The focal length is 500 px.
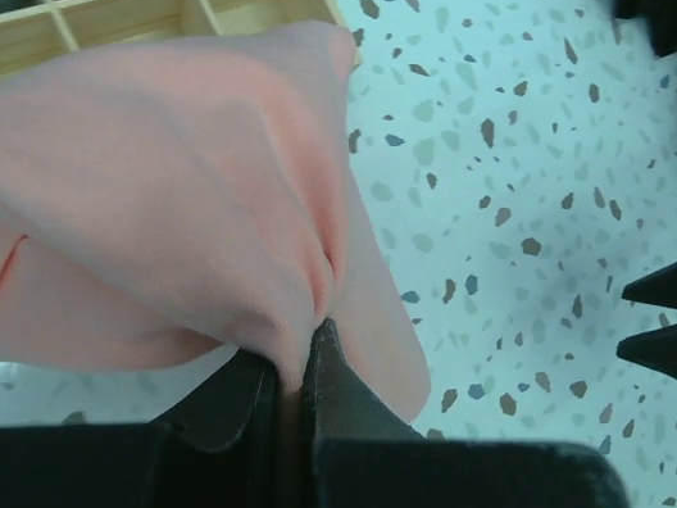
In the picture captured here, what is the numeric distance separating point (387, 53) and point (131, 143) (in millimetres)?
309

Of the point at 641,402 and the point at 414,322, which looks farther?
the point at 641,402

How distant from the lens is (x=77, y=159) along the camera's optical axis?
112mm

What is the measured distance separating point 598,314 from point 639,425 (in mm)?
109

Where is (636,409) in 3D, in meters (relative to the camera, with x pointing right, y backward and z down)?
(0.268, -0.455, 0.140)

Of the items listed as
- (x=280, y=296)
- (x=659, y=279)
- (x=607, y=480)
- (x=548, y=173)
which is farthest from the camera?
(x=548, y=173)

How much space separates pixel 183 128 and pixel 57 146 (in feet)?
0.095

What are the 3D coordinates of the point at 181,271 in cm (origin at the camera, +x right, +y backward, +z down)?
(-3.6, -11.4, 0.4)

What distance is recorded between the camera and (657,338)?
31.8 centimetres

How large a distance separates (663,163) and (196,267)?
539 mm

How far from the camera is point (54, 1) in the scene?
24.2 cm

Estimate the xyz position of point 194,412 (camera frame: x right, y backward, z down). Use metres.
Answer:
(-0.023, -0.079, 0.025)

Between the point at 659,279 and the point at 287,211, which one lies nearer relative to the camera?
the point at 287,211

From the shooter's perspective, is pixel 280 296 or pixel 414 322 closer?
pixel 280 296

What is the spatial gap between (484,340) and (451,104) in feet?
0.623

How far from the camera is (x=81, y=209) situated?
4.33 inches

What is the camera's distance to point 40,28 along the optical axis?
0.814ft

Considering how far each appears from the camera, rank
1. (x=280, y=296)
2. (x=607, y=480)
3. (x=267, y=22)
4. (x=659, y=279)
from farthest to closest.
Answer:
1. (x=659, y=279)
2. (x=267, y=22)
3. (x=280, y=296)
4. (x=607, y=480)

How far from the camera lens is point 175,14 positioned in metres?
0.299

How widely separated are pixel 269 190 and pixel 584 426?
0.410 metres

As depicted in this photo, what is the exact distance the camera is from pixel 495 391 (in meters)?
0.394

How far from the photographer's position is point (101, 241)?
0.363 feet

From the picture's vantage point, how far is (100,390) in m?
0.283
